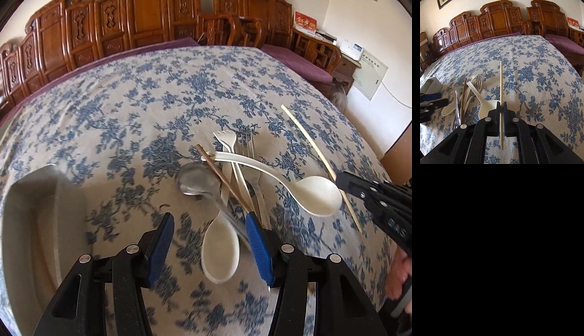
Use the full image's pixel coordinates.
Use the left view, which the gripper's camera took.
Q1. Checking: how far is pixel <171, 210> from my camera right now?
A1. 6.4 inches

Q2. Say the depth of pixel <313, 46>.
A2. 32.6 inches

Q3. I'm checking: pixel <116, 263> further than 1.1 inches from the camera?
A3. yes

